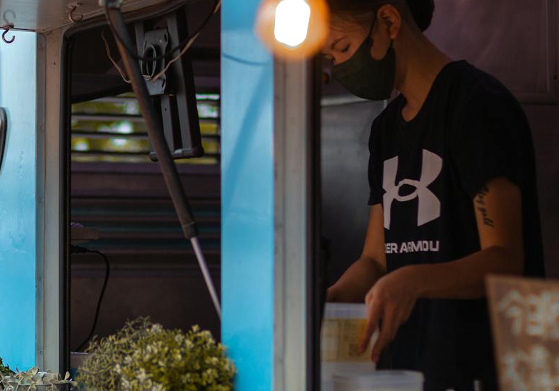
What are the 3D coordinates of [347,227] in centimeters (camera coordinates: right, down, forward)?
(30, 15, 621)

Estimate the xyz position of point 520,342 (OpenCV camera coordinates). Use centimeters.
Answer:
(44, 27, 259)

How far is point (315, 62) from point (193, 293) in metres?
2.96

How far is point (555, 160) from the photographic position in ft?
18.6

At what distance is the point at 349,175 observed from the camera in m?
6.24

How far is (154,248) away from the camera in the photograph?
6.14m

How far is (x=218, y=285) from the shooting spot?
677 centimetres

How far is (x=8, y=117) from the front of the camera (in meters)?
5.12

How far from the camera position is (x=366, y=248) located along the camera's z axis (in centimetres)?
434

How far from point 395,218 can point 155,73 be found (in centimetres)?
90

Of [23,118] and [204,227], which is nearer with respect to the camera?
[23,118]

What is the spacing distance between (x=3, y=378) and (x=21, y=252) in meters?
0.53

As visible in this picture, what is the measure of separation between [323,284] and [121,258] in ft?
8.54

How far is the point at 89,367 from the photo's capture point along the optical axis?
3956 millimetres

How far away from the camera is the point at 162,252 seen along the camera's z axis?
6.15 metres

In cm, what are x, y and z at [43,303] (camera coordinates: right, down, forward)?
(-85, 39, 488)

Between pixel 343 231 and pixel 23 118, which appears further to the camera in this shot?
pixel 343 231

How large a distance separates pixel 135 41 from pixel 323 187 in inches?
81.5

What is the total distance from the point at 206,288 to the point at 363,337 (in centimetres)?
291

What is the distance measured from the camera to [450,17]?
555cm
